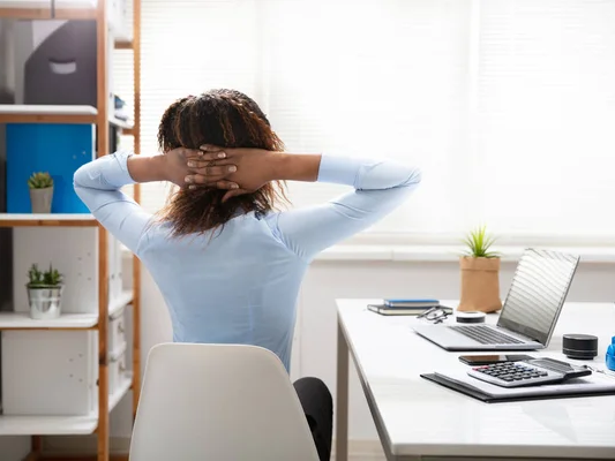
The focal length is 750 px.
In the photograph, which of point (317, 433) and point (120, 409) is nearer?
point (317, 433)

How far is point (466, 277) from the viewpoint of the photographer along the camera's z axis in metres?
2.19

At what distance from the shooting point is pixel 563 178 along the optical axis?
3212 millimetres

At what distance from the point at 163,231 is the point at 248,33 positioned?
181 centimetres

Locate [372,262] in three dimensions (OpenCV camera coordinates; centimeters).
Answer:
(27, 13, 315)

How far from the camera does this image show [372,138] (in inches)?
126

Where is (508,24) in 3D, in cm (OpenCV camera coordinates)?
(85, -87, 317)

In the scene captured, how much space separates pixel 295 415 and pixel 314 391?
41 centimetres

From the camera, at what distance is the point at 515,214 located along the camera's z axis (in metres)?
3.22

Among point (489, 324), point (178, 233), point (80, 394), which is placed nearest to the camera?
point (178, 233)

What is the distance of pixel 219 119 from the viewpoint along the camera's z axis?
1574 millimetres

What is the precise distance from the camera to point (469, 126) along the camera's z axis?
3.18m

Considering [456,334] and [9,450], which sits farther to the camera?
[9,450]

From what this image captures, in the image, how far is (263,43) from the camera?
3.17 metres

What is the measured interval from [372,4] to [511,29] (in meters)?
0.60

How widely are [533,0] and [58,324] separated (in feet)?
7.52

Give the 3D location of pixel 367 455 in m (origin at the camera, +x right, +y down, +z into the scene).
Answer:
(0.25, 0.96, 3.18)

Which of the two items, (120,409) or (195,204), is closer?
(195,204)

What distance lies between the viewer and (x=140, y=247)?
5.24 feet

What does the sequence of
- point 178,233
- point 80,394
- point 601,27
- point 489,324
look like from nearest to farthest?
1. point 178,233
2. point 489,324
3. point 80,394
4. point 601,27

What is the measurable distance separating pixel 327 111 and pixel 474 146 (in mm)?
644

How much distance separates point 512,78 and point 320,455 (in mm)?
2127

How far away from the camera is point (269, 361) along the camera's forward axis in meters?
1.25
